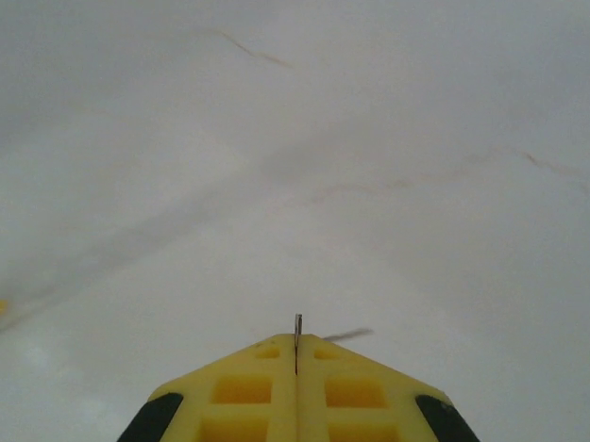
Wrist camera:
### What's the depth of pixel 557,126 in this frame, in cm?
27.8 centimeters

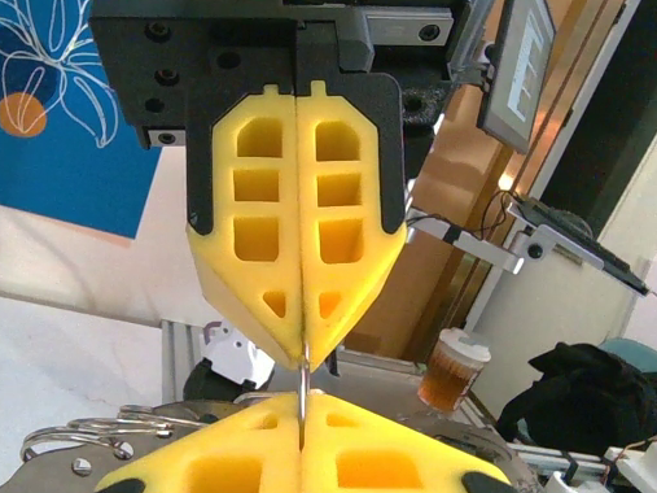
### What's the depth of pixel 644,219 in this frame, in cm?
216.0 centimeters

